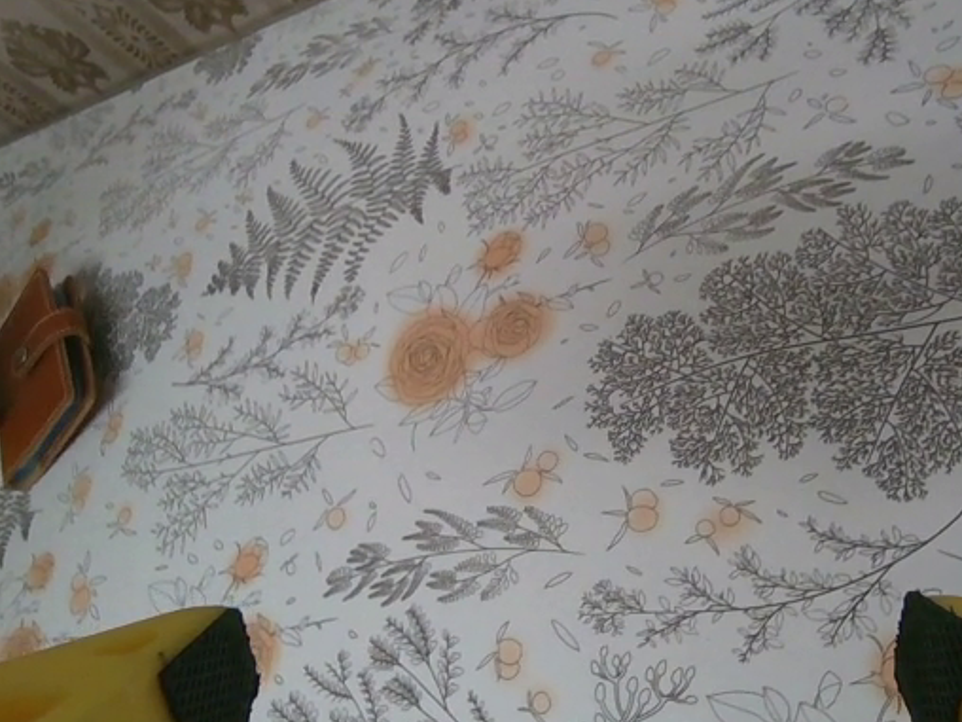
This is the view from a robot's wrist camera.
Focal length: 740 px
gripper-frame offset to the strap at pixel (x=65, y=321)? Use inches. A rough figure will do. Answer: left: 11 inches, down: 3 inches, forward: 12 inches
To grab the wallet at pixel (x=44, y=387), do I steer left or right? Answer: left
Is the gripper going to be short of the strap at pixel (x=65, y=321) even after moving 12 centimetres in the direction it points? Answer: yes
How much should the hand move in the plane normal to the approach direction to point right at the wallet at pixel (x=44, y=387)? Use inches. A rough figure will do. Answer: left: 11 inches, down: 4 inches
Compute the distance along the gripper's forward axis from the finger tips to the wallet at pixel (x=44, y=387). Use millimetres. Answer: approx. 280 millimetres
